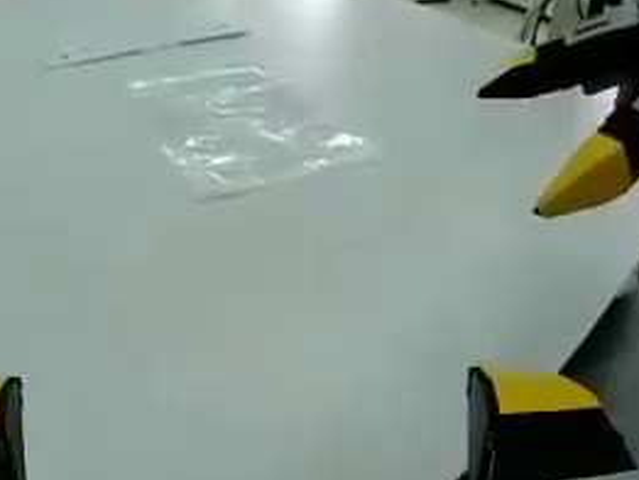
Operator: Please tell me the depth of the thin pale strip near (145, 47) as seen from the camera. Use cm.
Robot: The camera is 59.2 centimeters from the thin pale strip near (145, 47).
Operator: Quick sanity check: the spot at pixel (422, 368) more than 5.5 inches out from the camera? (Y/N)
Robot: Y
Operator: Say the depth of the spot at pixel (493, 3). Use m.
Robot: That's 4.326 meters.
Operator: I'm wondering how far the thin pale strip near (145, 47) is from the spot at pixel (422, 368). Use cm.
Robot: Roughly 52.3 centimeters.
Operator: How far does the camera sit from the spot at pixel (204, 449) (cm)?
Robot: About 21.4 centimeters from the camera.
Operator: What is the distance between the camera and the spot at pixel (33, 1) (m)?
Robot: It's roughly 0.743 meters from the lens.
